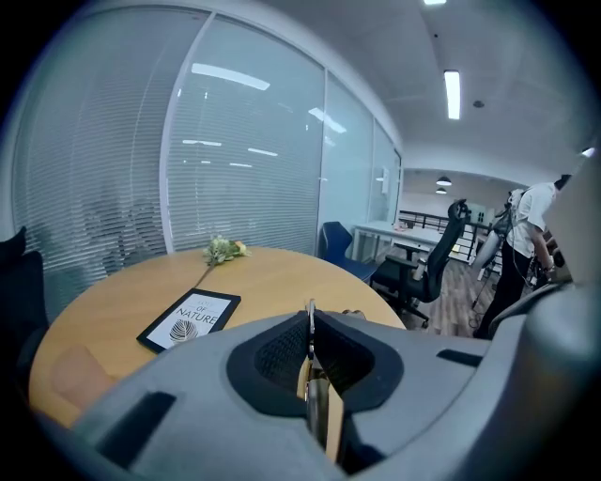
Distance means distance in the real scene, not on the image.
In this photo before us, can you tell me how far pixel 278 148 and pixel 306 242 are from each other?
76.7 centimetres

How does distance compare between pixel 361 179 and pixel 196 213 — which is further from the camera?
pixel 361 179

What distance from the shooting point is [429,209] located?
10.707 feet

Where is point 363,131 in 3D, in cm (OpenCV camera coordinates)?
(76.8, -139.2, 146.6)

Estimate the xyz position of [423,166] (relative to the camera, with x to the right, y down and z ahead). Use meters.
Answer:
(2.982, -1.819, 2.650)

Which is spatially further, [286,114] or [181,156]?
[286,114]

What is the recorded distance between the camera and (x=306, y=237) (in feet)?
3.983

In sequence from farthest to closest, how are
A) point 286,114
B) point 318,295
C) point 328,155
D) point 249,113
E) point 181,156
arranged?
point 328,155, point 286,114, point 249,113, point 181,156, point 318,295

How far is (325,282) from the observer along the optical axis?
0.447m

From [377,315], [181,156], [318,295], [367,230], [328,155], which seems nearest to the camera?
[377,315]

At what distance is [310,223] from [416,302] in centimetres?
150.5

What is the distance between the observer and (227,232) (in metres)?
0.765

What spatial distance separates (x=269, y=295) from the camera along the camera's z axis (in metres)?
0.365

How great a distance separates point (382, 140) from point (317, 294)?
271.2 centimetres

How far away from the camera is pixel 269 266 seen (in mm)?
541

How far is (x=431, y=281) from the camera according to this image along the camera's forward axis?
2.627 ft

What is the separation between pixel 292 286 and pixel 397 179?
12.143 feet

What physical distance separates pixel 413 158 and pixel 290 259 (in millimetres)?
4165

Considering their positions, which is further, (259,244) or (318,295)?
(259,244)

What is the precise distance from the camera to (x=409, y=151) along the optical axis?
277.1cm

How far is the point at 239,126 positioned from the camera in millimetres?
641

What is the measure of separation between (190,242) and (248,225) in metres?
0.348

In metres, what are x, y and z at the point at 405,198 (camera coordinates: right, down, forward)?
(3.082, -1.256, 3.679)
